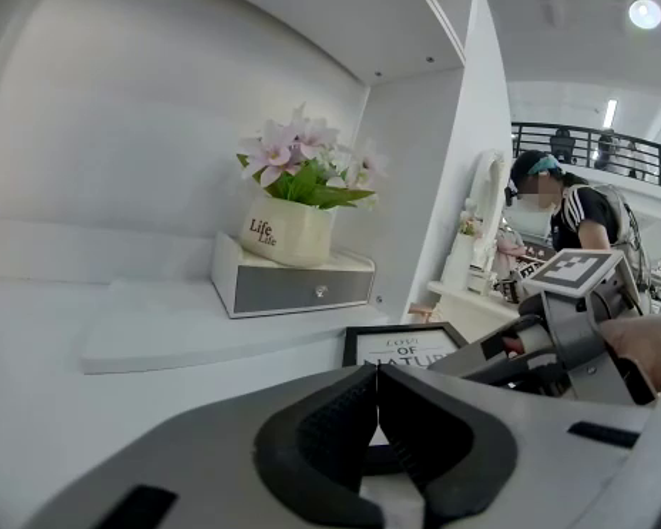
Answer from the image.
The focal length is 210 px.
closer: the point at column 356, row 352 or the point at column 399, row 305:
The point at column 356, row 352
depth to the point at column 292, row 150:
21.8 cm
3D dist the point at column 426, row 188 to the point at column 433, row 166:
4.1 cm
est. distance the point at column 402, row 62 to the point at column 412, row 91:
6.5 cm
distance the point at column 292, row 150 to the point at column 356, row 352:
24.3 cm
